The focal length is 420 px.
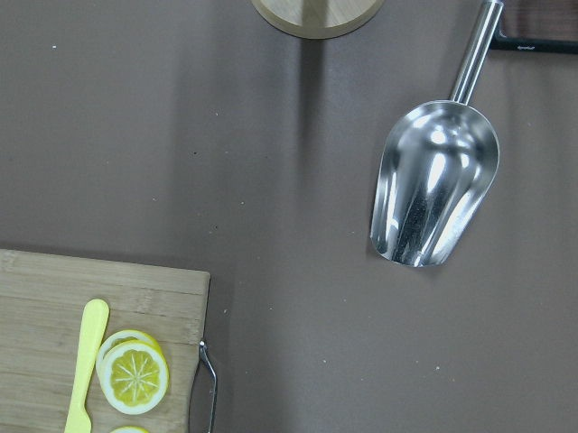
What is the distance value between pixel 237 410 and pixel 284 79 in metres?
0.316

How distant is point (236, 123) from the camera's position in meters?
0.405

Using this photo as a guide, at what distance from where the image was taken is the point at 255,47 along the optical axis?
16.17 inches

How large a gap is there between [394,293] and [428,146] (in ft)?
0.450

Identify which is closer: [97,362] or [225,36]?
[97,362]

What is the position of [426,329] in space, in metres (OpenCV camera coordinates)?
(0.127, 0.106, 0.384)

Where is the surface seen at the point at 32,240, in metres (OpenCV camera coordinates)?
(-0.247, 0.024, 0.399)

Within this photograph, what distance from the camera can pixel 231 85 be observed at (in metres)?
0.408

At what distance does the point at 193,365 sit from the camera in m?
0.369

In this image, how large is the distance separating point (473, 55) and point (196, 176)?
0.270 metres

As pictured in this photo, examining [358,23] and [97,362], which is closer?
[97,362]

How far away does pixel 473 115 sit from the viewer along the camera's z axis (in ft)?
1.159

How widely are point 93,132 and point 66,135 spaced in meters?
0.027

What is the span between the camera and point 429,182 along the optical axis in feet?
1.202

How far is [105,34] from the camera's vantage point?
415 mm

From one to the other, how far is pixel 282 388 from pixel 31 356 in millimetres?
226

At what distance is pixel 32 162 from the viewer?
0.406 m

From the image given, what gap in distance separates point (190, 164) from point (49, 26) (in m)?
0.204

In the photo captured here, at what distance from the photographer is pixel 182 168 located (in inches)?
15.83

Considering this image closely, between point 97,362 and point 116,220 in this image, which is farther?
point 116,220

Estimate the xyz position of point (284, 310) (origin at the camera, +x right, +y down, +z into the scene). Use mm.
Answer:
(-4, 89, 388)
